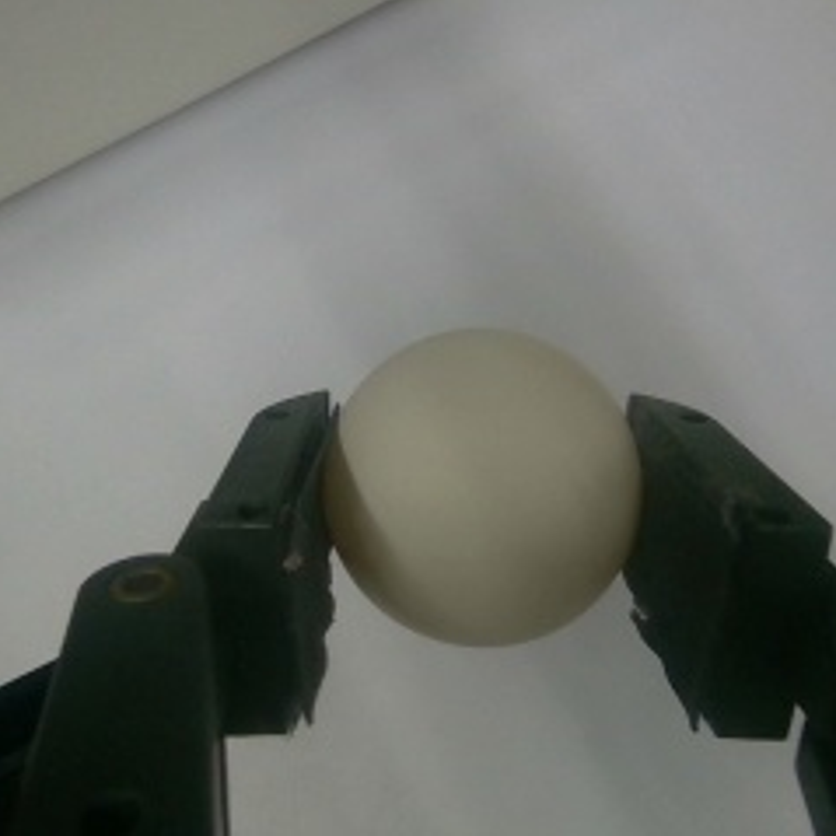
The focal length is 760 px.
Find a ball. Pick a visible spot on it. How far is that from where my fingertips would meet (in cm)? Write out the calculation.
Where the fingertips would meet: pixel (461, 459), depth ~ 11.2 cm
Ball: pixel (480, 459), depth ~ 8.9 cm
Ahead = object depth - fingertip depth = 8.9 - 11.2 = -2.3 cm
Right of the fingertips ~ 0.1 cm
Down from the fingertips ~ -0.1 cm
Straight-line distance = sqrt(ahead**2 + right**2 + down**2) = sqrt((-2.3)**2 + 0.1**2 + (-0.1)**2) = 2.3 cm
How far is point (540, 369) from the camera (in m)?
0.095
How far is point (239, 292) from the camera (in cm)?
25.6
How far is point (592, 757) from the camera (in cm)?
23.6
